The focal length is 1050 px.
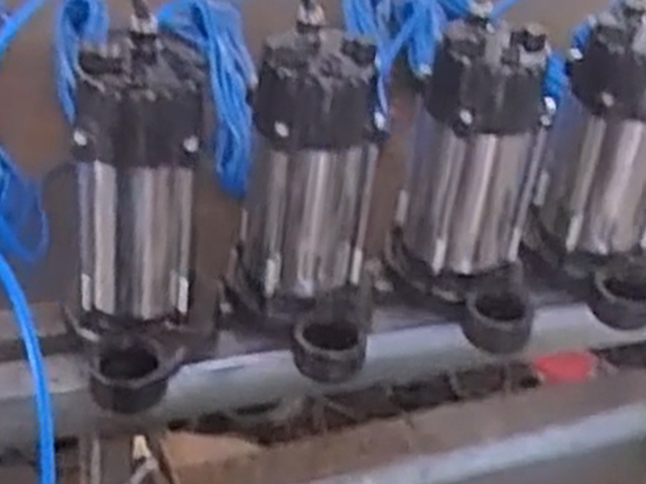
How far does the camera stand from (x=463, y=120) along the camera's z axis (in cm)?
78.4

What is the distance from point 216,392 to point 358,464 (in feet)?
0.467

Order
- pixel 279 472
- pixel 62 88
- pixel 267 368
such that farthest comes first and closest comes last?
pixel 62 88 > pixel 267 368 > pixel 279 472

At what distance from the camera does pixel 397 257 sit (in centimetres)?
89.8

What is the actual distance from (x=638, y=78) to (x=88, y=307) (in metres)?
0.463

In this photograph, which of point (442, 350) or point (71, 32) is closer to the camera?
point (442, 350)

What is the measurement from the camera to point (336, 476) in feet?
2.493

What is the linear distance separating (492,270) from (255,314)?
205mm

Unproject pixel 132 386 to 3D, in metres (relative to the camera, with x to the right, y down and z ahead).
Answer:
(-0.134, 0.101, 0.738)

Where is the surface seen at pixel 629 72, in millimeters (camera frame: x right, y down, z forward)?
(242, -134, 826)

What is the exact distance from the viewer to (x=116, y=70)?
0.705m

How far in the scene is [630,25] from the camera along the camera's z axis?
846 mm

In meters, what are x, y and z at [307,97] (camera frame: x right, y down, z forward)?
(-0.011, -0.104, 0.749)

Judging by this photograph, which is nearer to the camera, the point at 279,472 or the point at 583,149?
the point at 279,472

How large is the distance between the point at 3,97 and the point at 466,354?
600mm

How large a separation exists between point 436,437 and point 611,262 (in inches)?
9.98

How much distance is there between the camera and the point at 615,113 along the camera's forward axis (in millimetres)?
840

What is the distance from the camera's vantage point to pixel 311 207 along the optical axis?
36.31 inches

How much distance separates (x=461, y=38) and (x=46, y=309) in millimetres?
393

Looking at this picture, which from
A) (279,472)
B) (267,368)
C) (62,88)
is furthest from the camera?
(62,88)

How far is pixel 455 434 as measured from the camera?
2.589 feet

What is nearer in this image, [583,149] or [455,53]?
[455,53]

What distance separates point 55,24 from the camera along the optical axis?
110.6 cm
